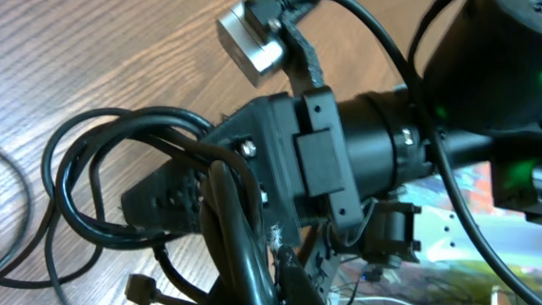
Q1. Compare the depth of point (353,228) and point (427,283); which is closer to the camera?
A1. Point (353,228).

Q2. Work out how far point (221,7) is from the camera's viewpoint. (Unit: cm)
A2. Around 46.4 centimeters.

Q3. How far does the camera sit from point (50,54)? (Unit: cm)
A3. Around 30.1 centimeters.

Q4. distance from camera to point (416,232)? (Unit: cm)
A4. Around 38.2 centimeters.

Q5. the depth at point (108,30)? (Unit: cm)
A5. Around 34.3 centimeters.

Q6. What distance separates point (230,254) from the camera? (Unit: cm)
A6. Around 6.9 centimeters.

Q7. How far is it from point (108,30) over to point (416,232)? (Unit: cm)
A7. Around 43.4 centimeters.

